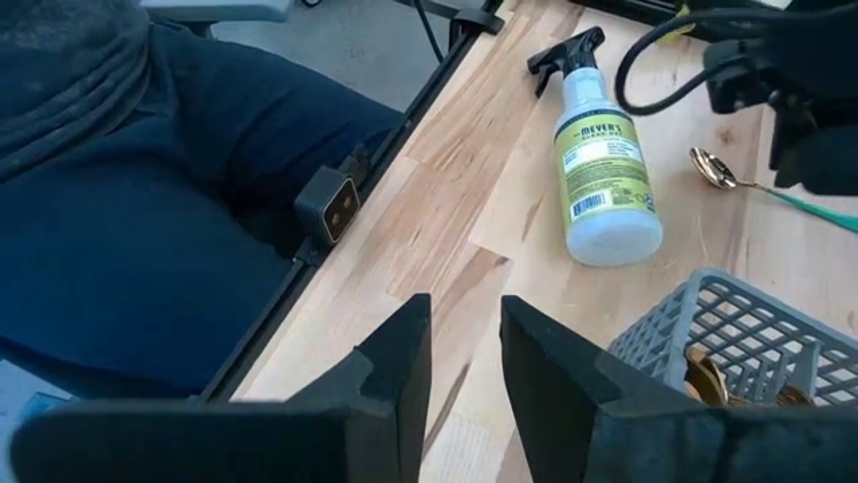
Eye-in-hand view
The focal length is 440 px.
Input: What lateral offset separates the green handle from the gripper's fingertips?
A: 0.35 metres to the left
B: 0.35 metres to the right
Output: B
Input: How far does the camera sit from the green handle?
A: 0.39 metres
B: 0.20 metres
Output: A
